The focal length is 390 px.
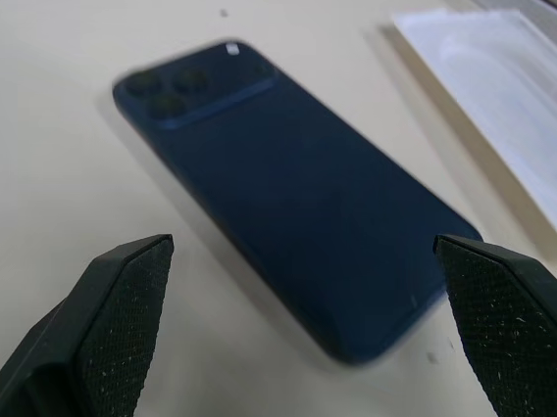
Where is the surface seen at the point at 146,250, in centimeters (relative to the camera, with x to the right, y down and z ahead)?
(-3.0, 0.9, 8.6)

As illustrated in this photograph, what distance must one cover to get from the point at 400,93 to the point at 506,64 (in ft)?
0.286

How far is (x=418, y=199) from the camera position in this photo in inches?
5.92

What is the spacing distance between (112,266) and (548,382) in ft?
0.255

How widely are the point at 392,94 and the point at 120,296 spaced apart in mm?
179

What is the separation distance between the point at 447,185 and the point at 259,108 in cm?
9.0

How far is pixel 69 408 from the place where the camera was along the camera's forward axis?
0.058m

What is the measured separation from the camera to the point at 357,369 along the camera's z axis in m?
0.112

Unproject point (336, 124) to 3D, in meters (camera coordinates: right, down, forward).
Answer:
(0.026, -0.037, 0.170)

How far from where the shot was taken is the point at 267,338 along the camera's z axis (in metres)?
0.115

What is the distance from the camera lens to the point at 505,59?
241 millimetres

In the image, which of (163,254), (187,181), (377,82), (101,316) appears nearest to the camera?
(101,316)

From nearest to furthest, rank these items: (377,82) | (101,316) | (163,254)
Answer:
(101,316), (163,254), (377,82)

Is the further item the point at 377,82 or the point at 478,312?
the point at 377,82

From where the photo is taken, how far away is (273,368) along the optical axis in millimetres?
110

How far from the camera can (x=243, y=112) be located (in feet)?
0.542

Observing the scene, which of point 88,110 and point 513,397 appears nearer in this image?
point 513,397

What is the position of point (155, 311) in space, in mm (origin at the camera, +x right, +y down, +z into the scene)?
(-28, 24, 88)

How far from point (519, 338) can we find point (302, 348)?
61 millimetres

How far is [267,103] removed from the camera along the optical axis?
0.561ft

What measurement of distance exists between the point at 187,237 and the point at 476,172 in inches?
5.32

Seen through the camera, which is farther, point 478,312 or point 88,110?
point 88,110

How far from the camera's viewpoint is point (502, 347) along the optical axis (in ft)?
0.243
